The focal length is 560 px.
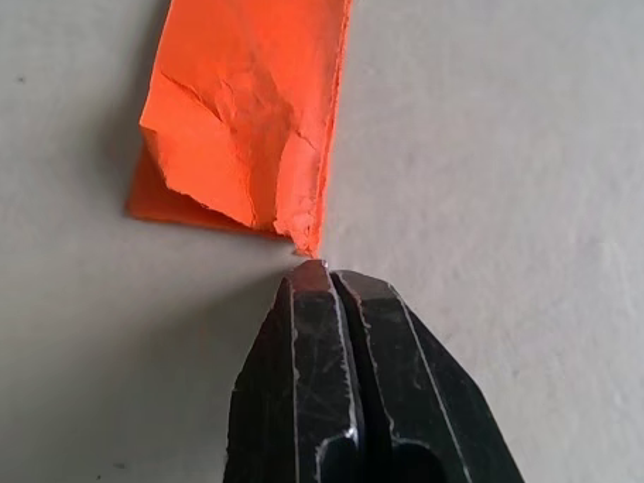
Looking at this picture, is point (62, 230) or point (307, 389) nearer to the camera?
point (307, 389)

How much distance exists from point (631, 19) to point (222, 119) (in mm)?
98

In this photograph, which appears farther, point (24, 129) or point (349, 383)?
point (24, 129)

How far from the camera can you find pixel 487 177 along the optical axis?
0.376 ft

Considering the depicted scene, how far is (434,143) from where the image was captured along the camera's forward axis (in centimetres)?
11.4

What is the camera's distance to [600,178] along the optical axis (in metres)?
0.118

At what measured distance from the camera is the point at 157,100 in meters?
0.101

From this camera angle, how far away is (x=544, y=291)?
11.1 centimetres

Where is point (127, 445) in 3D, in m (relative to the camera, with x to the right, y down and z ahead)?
(-0.033, 0.035, 0.094)

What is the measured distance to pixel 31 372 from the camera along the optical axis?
9.5 centimetres

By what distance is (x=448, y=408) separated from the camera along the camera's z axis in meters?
0.065

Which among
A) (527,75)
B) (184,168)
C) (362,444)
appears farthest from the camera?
(527,75)

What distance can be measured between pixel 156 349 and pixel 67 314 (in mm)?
17

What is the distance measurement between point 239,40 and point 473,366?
7.8 cm

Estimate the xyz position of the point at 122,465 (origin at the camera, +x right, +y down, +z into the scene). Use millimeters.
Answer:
(-34, 38, 93)

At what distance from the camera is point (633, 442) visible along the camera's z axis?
106mm

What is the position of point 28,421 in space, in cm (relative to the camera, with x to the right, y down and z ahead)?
(-5.0, 3.1, 9.3)

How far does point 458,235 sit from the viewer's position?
111 mm

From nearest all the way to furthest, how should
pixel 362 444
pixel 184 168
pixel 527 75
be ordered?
pixel 362 444 → pixel 184 168 → pixel 527 75

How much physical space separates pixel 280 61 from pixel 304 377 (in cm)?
6.8

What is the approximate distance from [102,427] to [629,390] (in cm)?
9.7

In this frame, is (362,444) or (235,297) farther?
(235,297)

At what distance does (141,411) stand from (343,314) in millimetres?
42
